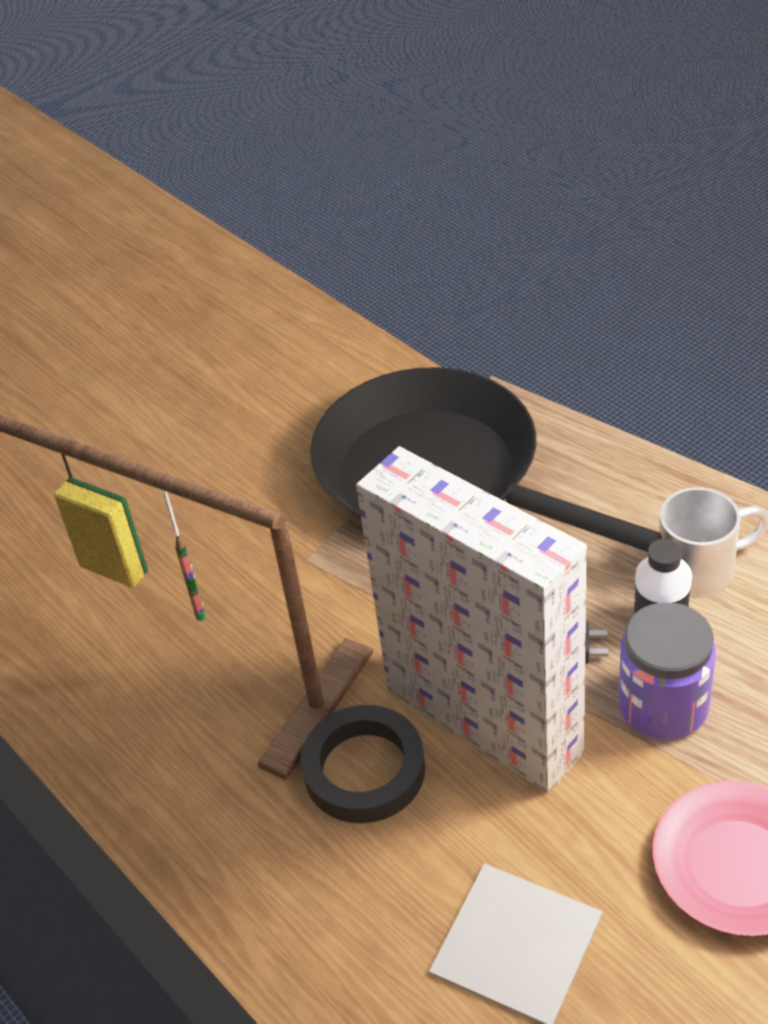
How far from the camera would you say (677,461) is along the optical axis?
1535 mm

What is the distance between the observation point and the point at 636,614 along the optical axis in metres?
1.266

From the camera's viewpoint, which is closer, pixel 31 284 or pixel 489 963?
pixel 489 963

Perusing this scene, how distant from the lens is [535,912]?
3.901ft

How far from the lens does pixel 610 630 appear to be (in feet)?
4.553

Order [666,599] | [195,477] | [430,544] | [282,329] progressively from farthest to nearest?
[282,329], [195,477], [666,599], [430,544]

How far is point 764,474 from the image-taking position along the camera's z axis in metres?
2.404

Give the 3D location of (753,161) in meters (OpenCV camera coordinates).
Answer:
(0.774, -0.734, 3.025)

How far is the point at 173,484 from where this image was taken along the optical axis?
1202mm

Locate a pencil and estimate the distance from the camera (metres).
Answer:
(190,579), 1.301 metres

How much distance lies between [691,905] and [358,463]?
0.614m

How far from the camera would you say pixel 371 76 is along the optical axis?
3.407 meters

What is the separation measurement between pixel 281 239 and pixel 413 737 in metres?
1.875

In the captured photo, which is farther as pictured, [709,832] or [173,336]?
[173,336]

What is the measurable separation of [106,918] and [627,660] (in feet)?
2.267

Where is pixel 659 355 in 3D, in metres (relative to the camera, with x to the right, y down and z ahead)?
(0.502, -0.285, 2.633)

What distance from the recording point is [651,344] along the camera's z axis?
2656 mm

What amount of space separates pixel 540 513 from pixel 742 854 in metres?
0.399

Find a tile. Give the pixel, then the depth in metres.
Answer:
[517,944], 1.171 metres
